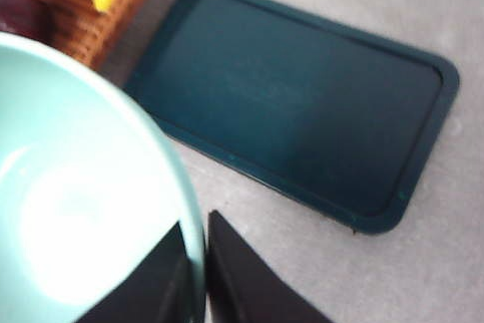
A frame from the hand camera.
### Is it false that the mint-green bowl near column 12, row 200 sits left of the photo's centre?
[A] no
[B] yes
A

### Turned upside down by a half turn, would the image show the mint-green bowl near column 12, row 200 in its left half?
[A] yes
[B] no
B

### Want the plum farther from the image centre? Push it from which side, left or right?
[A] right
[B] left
A

